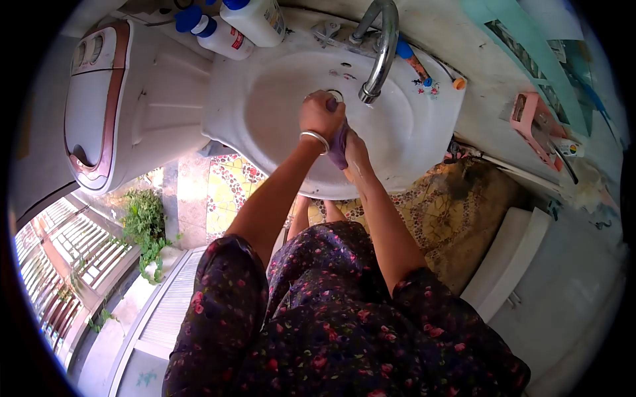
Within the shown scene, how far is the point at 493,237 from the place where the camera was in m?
1.613

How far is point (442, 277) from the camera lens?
177.1 cm

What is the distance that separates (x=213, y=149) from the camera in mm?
656

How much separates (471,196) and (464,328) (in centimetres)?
168.5

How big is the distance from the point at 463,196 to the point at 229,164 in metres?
1.800

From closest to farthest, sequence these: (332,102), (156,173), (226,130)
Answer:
(332,102), (226,130), (156,173)

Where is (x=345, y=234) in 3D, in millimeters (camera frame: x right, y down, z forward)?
(76, 142, 765)

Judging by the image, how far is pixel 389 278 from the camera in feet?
1.184

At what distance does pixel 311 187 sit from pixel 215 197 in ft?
3.395

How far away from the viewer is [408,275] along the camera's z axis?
322 mm

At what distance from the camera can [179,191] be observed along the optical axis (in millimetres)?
1191

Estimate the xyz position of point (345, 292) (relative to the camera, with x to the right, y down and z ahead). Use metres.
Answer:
(0.047, 0.222, 0.437)

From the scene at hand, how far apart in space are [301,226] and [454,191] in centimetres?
125.3

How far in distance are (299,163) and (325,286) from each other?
30.5 cm

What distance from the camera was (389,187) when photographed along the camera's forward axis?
0.492 meters

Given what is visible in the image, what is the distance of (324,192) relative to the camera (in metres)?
0.492

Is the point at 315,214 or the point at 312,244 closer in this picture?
the point at 312,244

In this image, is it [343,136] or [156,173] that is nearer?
[343,136]

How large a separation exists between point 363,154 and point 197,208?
1327 mm

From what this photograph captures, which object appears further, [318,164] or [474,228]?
[474,228]

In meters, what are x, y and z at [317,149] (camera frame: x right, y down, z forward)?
(-0.015, -0.090, 0.377)

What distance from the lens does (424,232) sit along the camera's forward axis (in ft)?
4.967

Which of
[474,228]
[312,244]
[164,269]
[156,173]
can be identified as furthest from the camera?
[474,228]
